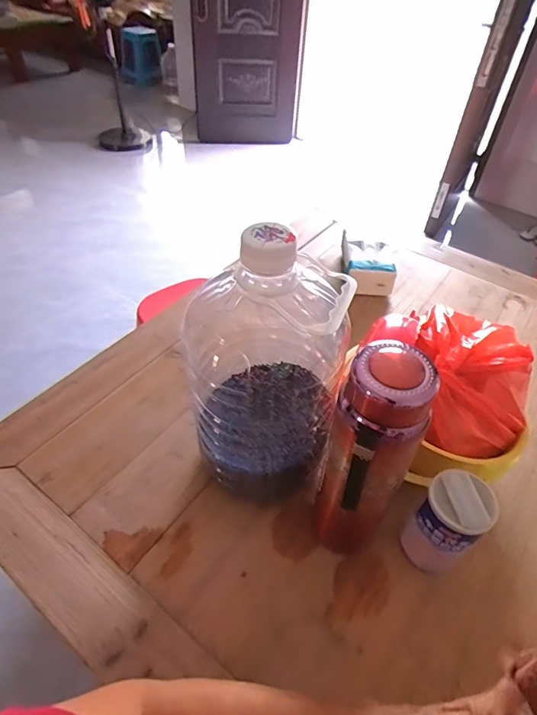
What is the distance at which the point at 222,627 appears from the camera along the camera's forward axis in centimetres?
46.3

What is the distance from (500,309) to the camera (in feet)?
2.783

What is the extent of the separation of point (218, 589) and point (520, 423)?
1.273 ft

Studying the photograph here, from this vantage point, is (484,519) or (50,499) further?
(50,499)

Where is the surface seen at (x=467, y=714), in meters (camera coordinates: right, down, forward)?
(0.141, 0.254, 0.314)

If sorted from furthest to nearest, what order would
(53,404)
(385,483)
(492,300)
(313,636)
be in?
(492,300) → (53,404) → (313,636) → (385,483)

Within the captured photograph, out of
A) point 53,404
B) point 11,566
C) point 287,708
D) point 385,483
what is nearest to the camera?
point 287,708

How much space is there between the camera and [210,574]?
0.498 meters

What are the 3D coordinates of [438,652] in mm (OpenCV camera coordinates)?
(177, 308, 459)

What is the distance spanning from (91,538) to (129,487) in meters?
0.073

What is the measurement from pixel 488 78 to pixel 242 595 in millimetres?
2527

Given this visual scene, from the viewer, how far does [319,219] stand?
1.063 meters

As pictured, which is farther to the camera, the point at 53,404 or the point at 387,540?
the point at 53,404

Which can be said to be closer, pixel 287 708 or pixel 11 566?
pixel 287 708

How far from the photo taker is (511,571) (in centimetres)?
51.4

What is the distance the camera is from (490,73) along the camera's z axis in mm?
2095

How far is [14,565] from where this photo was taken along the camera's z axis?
1.653ft

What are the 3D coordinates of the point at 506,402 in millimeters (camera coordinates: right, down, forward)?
(265, 50, 492)

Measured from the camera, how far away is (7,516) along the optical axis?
0.534 metres

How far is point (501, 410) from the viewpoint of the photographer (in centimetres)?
49.0

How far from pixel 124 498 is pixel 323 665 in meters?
0.295

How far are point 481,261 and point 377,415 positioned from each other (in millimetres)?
767

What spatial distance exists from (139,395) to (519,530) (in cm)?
54.3
